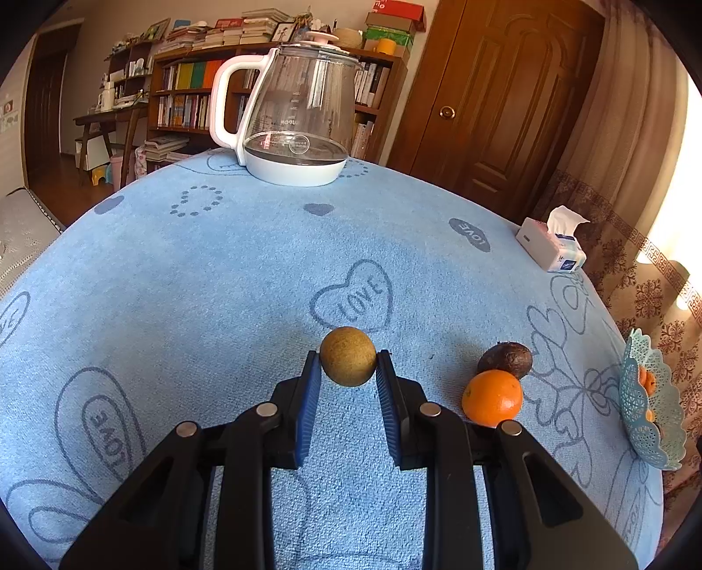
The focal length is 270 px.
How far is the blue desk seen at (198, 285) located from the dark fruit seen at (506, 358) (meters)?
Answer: 0.214 meters
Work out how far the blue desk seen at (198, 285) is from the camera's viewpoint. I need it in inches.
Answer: 6.6 inches
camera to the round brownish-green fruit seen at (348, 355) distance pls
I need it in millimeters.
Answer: 111 millimeters
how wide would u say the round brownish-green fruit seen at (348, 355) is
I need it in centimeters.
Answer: 2.6 centimeters
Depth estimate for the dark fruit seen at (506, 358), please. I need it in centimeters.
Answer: 15.1 centimeters
